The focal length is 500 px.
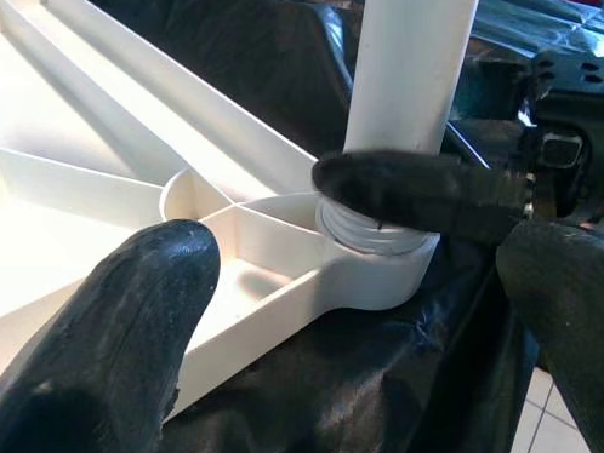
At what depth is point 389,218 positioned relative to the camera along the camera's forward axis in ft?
0.57

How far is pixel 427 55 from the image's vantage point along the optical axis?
153 millimetres

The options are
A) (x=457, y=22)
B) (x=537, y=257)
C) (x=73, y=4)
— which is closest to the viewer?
(x=537, y=257)

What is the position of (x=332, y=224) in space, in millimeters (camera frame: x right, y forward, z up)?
(13, 195, 1)

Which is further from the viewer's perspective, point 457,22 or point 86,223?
point 86,223

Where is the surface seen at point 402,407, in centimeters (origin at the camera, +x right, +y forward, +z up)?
(3.7, 17.9, -6.7)

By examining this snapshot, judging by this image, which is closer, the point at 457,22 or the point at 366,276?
the point at 457,22

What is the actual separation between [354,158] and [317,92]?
161 mm

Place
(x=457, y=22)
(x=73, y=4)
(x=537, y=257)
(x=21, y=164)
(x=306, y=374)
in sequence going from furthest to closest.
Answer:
(x=73, y=4) > (x=21, y=164) > (x=306, y=374) > (x=457, y=22) > (x=537, y=257)

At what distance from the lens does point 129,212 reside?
22.7cm

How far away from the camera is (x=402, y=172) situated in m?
0.16

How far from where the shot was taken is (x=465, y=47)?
0.519ft

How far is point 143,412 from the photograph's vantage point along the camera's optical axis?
0.07 m

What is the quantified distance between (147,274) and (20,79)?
0.32m

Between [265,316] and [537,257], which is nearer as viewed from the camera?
[537,257]

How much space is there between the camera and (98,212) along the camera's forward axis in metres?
0.23

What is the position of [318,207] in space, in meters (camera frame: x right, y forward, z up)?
(0.008, 0.204, 0.008)

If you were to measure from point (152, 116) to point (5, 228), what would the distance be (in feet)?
0.38

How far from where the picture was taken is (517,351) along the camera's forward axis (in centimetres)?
24.3

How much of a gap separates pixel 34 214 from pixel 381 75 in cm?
17.1

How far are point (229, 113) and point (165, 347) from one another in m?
0.22

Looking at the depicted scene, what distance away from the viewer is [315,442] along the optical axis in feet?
0.54

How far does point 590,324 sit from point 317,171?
0.412 feet
